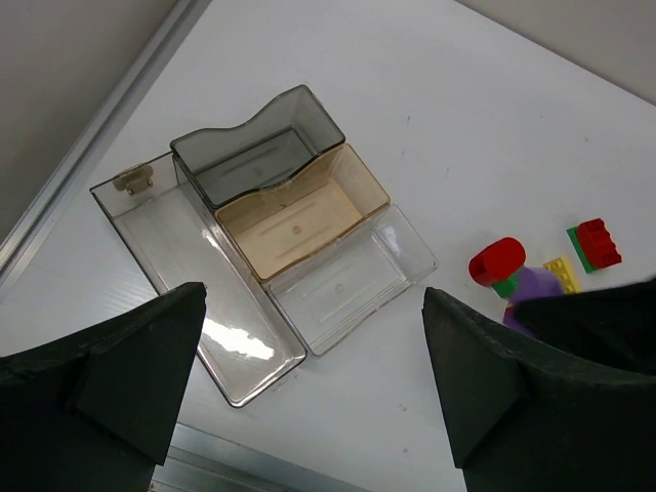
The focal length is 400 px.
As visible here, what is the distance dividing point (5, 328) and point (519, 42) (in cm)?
77.3

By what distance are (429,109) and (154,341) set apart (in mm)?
527

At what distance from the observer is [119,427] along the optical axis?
0.091 m

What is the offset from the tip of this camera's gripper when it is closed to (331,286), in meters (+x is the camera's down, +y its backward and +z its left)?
(0.023, -0.286, -0.010)

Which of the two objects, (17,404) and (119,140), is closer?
(17,404)

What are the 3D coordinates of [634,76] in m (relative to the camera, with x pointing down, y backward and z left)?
(-0.282, -0.648, -0.500)

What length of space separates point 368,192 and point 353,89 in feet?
0.581

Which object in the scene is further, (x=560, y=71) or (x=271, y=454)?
(x=560, y=71)

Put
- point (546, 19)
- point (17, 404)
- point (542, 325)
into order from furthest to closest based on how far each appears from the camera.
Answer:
point (546, 19), point (542, 325), point (17, 404)

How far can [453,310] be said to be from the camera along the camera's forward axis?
11.6cm

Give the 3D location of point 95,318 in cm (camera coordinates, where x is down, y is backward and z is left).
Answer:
(6.4, -37.2, 21.6)

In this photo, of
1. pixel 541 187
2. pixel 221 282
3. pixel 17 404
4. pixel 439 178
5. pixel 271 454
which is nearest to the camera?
pixel 17 404

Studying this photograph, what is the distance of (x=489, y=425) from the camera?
8.8cm

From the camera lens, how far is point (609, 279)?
1.755ft

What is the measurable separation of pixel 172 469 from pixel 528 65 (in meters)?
0.722

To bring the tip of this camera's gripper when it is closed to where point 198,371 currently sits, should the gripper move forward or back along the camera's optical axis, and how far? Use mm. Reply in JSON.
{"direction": "forward", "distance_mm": 229}

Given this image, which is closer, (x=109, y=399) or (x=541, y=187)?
(x=109, y=399)

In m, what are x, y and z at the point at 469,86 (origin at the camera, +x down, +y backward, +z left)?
(-0.238, -0.582, -0.207)

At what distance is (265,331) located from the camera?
403 mm

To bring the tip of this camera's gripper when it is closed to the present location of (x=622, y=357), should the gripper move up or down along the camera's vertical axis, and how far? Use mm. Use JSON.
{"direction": "down", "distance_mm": 38}

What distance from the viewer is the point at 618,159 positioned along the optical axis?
2.013 ft

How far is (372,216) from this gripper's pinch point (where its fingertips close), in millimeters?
267

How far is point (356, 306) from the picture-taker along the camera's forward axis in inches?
17.13

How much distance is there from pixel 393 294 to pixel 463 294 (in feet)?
0.295

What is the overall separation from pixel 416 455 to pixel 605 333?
0.257m

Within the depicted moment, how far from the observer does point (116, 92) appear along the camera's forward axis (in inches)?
18.13

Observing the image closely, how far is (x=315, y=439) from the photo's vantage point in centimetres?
38.5
